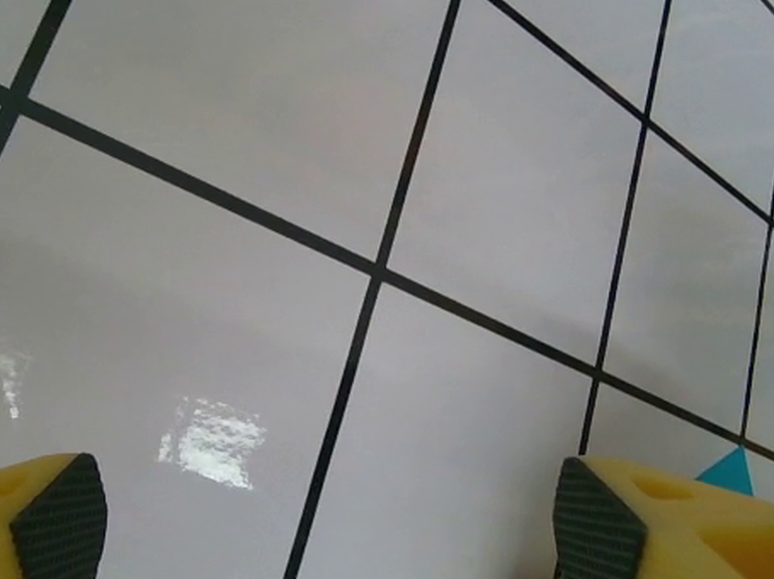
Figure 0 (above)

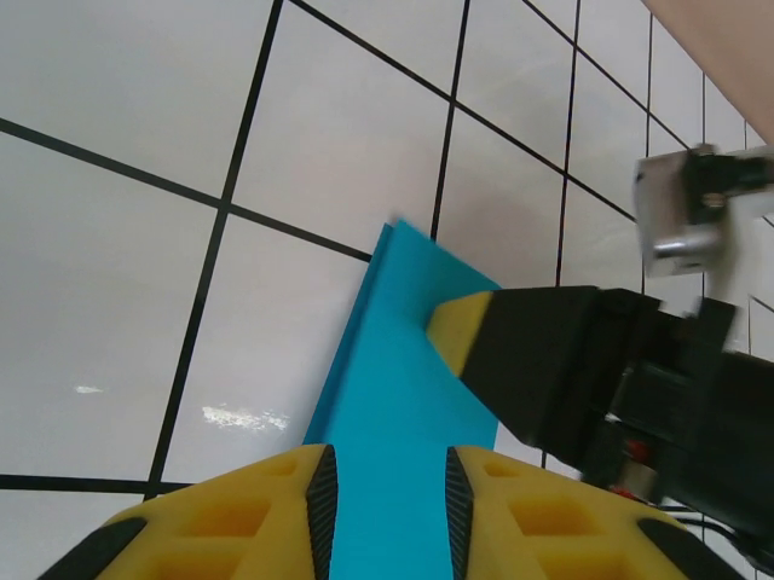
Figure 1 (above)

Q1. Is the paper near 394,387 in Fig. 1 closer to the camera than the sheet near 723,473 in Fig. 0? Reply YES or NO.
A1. YES

